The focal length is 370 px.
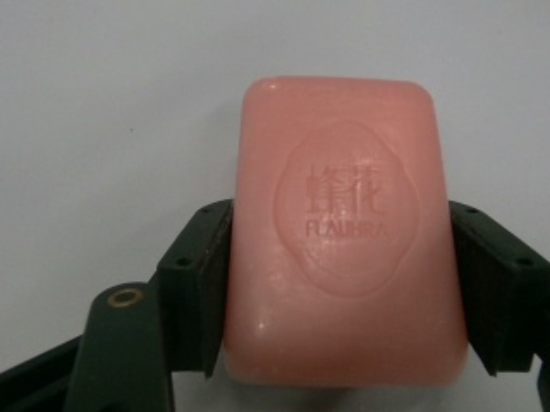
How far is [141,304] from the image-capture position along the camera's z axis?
6.3 cm

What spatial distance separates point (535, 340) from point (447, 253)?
0.83 inches

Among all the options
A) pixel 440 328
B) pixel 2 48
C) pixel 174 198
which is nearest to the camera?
pixel 440 328

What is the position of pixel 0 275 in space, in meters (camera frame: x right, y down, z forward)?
(-0.078, 0.020, 0.109)

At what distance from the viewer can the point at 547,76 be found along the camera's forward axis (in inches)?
5.18

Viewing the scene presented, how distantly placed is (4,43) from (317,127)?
132 mm

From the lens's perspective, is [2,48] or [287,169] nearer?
[287,169]

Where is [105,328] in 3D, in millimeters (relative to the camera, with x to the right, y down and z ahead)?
(-26, 19, 58)

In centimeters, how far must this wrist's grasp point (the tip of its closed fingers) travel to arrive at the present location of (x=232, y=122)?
4.8

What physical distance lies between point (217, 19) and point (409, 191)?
11.0 cm

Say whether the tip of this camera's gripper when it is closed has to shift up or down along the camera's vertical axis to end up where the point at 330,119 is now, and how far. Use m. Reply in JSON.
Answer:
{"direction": "up", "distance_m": 0.025}

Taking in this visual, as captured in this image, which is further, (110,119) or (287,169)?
(110,119)

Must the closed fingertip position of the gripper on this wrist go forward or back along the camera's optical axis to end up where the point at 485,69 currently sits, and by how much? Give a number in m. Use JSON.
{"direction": "forward", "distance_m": 0.021}

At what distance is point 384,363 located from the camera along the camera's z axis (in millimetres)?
67

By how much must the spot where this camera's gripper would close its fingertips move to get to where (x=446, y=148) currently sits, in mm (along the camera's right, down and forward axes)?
(41, -26, 9)

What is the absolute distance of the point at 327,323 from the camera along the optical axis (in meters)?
0.067

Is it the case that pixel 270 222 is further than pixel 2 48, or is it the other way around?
pixel 2 48

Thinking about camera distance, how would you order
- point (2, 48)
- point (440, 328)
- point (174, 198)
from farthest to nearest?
point (2, 48), point (174, 198), point (440, 328)

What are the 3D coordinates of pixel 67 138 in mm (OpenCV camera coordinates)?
(-68, -22, 125)

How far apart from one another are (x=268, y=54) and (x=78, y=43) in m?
0.071

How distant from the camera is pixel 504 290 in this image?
0.063 m

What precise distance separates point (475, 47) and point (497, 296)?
112 millimetres

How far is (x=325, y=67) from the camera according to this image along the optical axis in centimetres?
13.4

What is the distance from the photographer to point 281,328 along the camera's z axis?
0.220 ft

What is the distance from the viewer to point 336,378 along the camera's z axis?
2.70 inches

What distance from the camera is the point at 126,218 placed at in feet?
0.376
